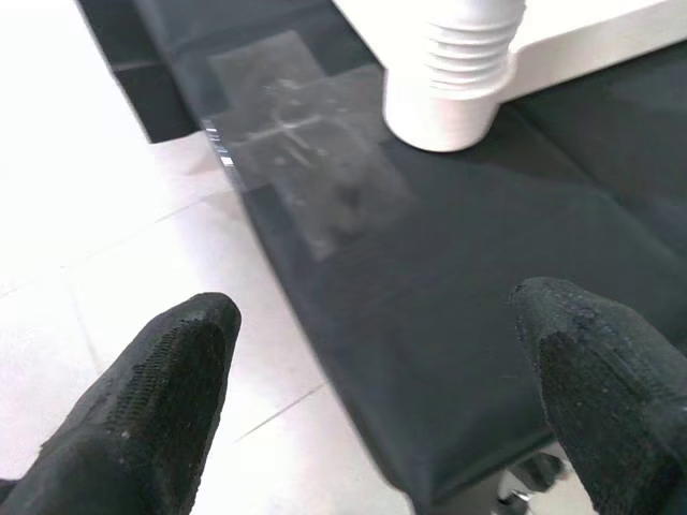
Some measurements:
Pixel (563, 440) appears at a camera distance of 8.1 cm.
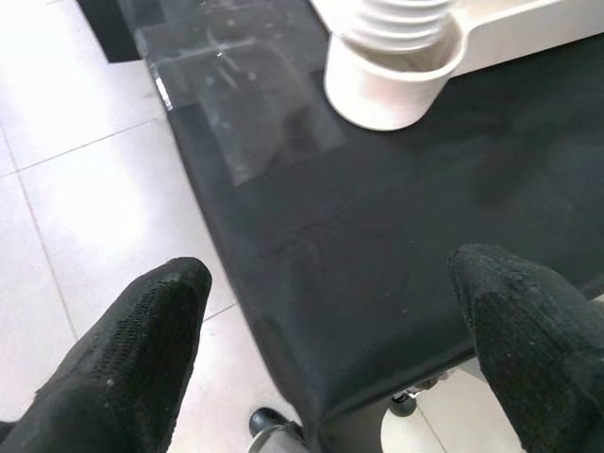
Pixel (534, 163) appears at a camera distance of 21.7 cm.
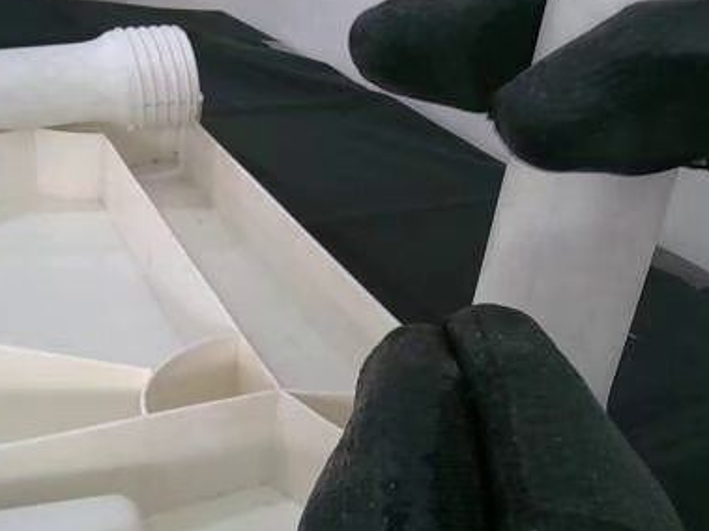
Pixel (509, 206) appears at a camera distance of 17.7 cm.
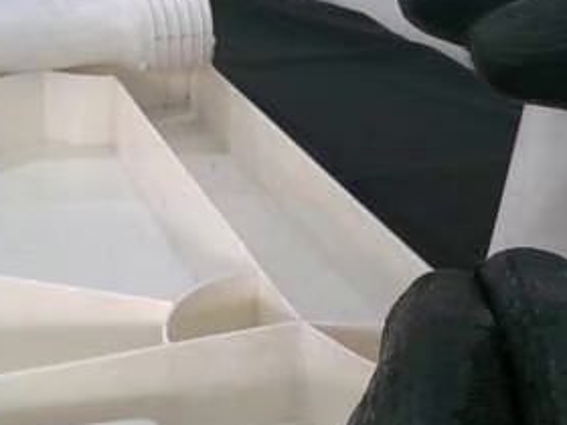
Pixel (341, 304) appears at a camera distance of 29.2 cm.
